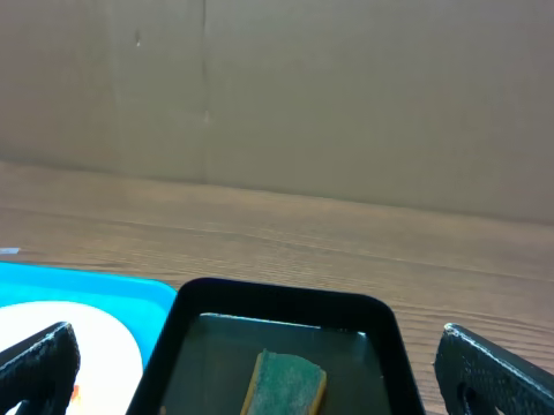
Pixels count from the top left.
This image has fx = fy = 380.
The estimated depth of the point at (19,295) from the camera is 35 cm.
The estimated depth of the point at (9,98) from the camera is 60 cm.
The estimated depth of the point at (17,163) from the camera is 66 cm.
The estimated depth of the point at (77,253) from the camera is 43 cm.
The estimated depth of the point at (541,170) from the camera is 59 cm.
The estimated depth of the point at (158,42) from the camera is 54 cm.
